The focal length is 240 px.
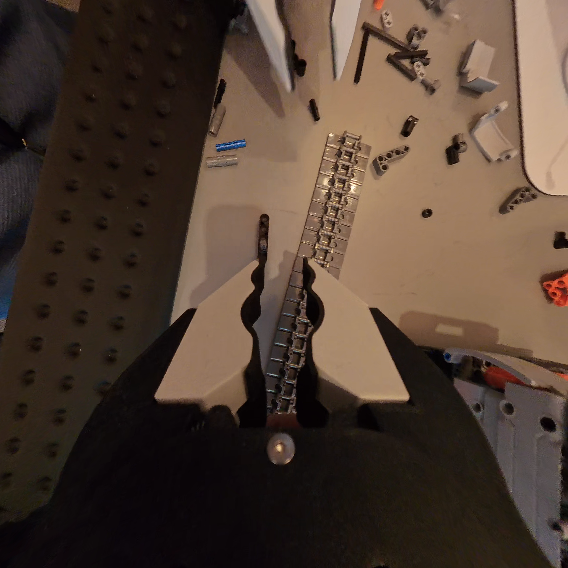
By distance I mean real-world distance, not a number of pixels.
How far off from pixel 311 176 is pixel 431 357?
171 millimetres

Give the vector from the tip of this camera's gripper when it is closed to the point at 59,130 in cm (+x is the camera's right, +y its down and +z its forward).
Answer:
(-15.2, -9.0, 0.9)

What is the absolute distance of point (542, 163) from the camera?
0.217 metres

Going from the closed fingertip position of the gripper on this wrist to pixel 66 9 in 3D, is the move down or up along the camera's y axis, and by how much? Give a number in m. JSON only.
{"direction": "up", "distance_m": 0.229}

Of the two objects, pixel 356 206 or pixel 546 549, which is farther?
pixel 356 206

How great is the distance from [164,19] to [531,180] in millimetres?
328

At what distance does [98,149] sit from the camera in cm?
16.4

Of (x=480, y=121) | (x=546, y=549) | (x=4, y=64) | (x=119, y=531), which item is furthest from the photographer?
(x=480, y=121)

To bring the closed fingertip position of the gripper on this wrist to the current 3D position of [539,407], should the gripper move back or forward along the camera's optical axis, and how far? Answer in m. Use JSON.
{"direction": "back", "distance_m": 0.049}

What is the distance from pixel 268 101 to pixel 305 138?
43mm

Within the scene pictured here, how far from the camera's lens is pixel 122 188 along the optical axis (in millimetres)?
164

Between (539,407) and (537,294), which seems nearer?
(539,407)

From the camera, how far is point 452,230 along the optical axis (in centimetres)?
21.0

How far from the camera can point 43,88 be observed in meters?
0.173

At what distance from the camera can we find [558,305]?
0.683 feet

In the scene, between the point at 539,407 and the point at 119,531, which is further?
the point at 539,407

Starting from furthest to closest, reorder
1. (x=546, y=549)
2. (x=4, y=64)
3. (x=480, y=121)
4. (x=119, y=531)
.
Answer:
(x=480, y=121)
(x=4, y=64)
(x=546, y=549)
(x=119, y=531)

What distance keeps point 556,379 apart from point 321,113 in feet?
0.757

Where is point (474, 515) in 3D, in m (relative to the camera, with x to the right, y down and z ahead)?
(0.033, 0.040, 0.041)

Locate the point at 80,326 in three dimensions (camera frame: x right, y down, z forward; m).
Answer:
(-0.135, 0.028, 0.158)

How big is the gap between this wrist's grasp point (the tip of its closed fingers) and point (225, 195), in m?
0.083

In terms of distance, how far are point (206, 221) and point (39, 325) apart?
13.0 centimetres

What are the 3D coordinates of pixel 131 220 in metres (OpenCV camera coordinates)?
(-0.105, -0.043, 0.164)

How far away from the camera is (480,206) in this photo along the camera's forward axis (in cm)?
21.4

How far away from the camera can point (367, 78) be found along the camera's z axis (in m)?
0.208

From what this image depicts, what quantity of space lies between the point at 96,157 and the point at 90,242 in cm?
5.9

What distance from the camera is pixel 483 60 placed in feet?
0.702
